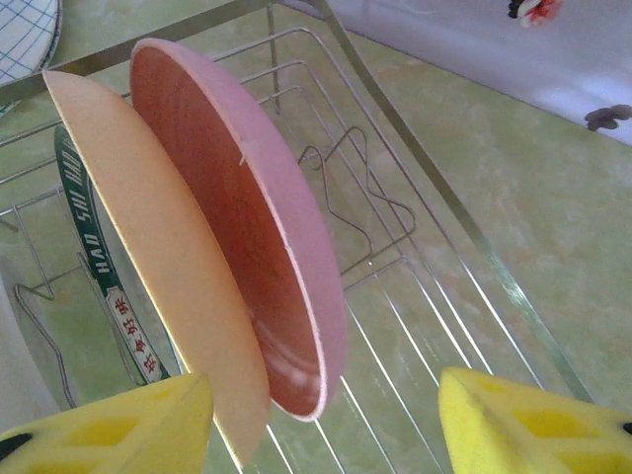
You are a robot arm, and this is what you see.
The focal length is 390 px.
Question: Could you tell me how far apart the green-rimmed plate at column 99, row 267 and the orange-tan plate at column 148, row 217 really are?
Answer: approx. 19 centimeters

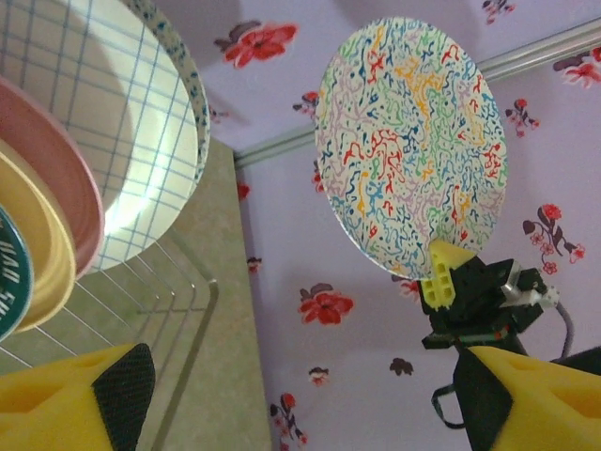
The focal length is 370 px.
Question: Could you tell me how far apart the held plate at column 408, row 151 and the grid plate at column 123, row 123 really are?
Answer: approx. 25 centimeters

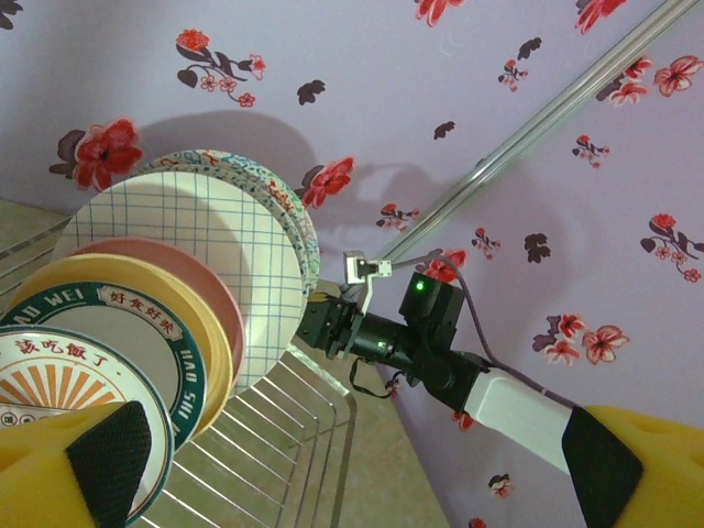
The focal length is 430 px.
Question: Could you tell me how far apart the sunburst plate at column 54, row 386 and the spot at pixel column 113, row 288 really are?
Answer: approx. 8 centimeters

